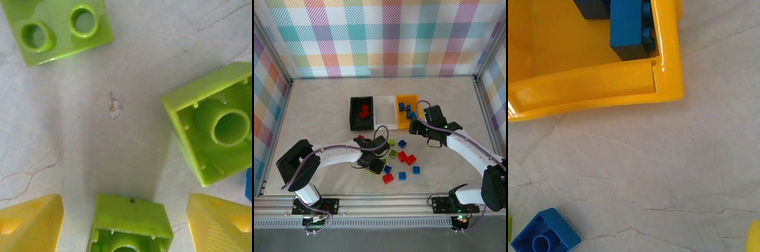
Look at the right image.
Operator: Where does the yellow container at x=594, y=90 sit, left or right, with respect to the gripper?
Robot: Looks like left.
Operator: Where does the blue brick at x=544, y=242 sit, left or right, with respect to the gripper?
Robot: Looks like left.
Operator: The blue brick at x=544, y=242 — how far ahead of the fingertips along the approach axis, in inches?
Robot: 3.1 in ahead.
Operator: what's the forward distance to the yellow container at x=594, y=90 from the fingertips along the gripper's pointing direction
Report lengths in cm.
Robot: 10.0 cm ahead.
